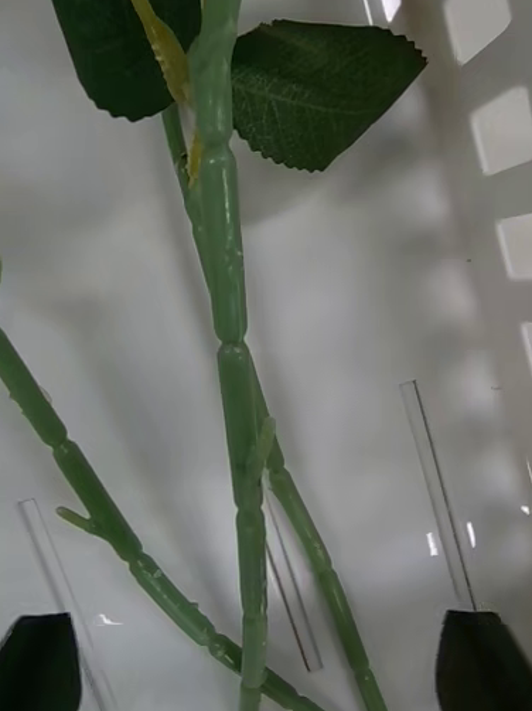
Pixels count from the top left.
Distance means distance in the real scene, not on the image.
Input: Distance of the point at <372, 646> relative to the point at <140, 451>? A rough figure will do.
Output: 0.09 meters
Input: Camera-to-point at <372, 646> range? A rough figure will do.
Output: 0.16 meters
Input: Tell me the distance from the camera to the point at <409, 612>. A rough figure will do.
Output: 0.16 meters
